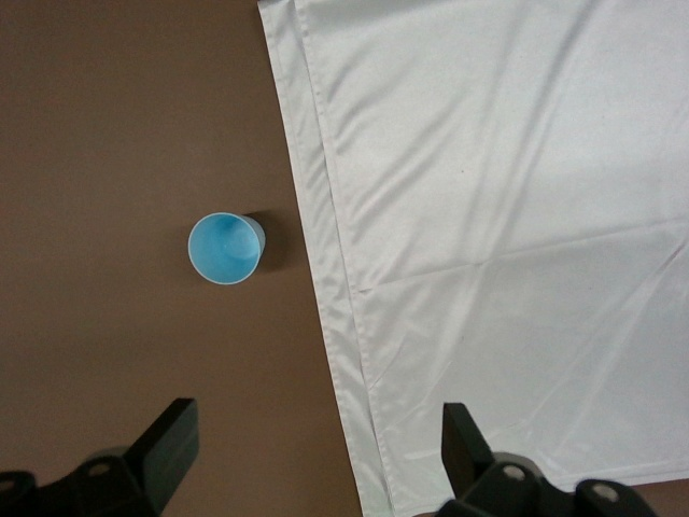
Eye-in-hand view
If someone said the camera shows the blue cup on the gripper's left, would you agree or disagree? agree
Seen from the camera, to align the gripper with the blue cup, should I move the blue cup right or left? right
